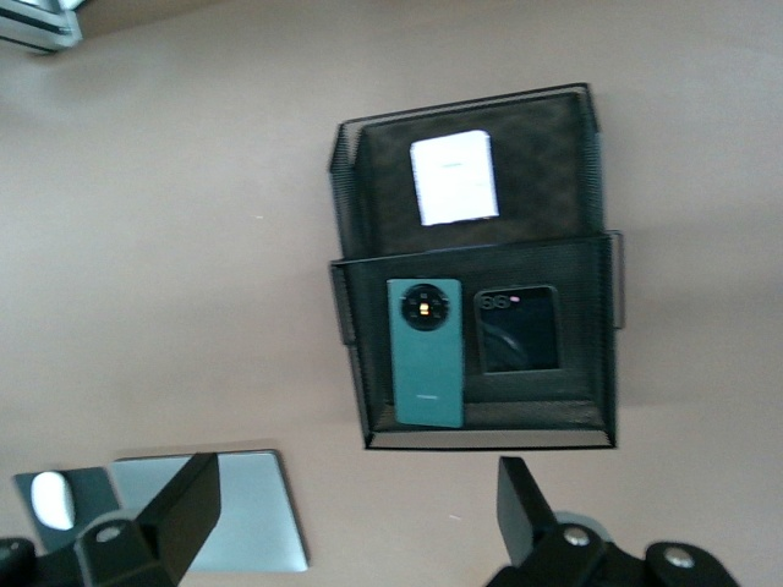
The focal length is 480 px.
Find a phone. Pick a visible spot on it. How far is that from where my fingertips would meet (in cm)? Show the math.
Where the fingertips would meet: at (363, 467), depth ≈ 16.4 cm
Phone: at (425, 306), depth ≈ 45.5 cm
Ahead = object depth - fingertip depth = 45.5 - 16.4 = 29.1 cm
Right of the fingertips ≈ 4.0 cm
Down from the fingertips ≈ -4.9 cm
Straight-line distance = √(ahead² + right² + down²) = √(29.1² + 4.0² + (-4.9)²) = 29.8 cm
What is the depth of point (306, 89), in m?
0.560
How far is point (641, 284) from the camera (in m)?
0.535
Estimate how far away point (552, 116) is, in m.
0.509
